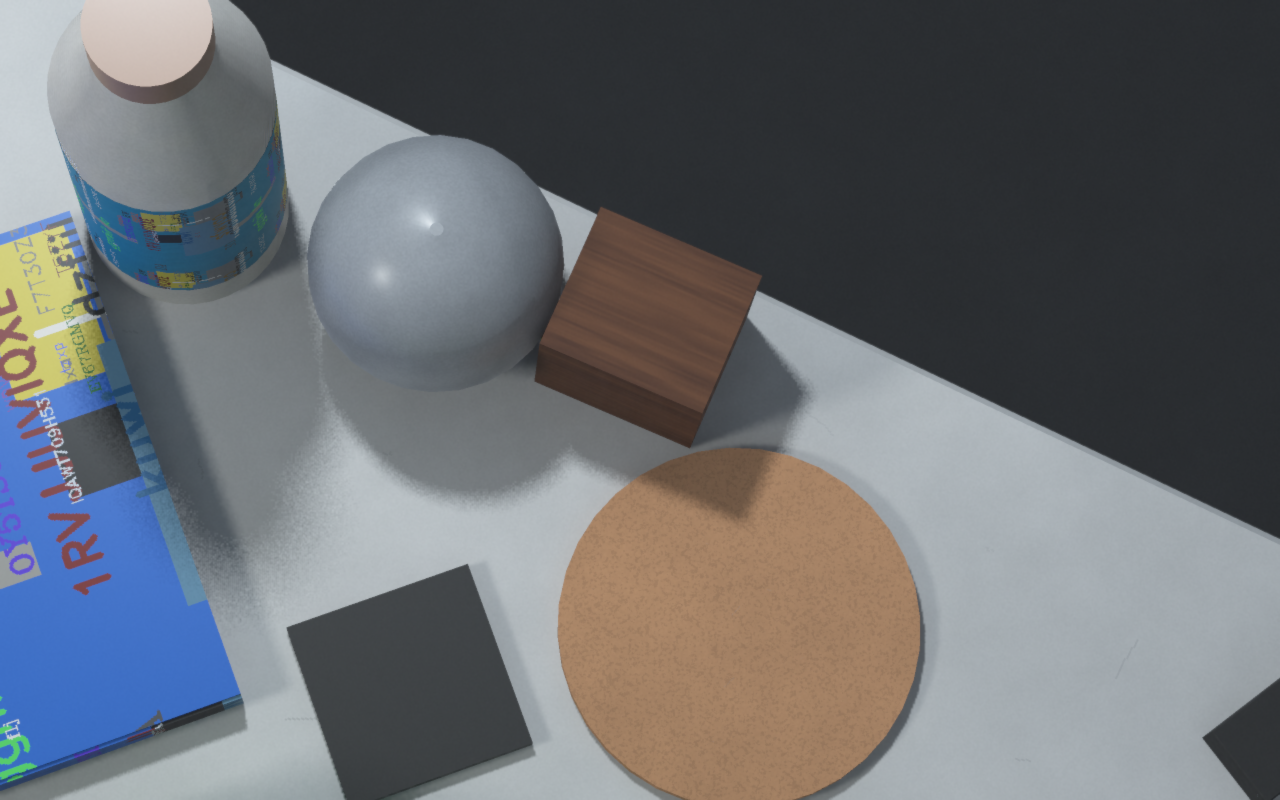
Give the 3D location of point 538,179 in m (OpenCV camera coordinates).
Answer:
(-0.049, -0.106, 1.703)

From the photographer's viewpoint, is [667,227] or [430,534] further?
[667,227]

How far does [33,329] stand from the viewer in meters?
0.936

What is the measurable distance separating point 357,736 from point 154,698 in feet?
0.175

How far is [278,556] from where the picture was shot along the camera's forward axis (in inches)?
36.92

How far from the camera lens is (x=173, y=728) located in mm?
925

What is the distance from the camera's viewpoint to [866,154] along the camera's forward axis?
5.630 ft

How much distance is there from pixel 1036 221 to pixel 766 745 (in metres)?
0.818

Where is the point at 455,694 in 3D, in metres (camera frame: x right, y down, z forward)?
(-0.048, 0.077, 0.928)

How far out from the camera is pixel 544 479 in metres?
0.947

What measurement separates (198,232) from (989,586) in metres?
0.231

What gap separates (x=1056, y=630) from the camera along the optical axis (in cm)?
94.6

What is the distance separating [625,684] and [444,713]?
0.157ft

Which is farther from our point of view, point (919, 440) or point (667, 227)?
point (667, 227)

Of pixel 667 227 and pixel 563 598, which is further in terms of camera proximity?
pixel 667 227

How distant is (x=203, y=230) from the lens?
88.6cm

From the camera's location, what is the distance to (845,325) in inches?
66.78

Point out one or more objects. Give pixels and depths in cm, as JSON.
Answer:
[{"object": "coaster", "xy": [738, 627], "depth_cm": 93.7}, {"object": "ball", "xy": [435, 263], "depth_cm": 89.0}]
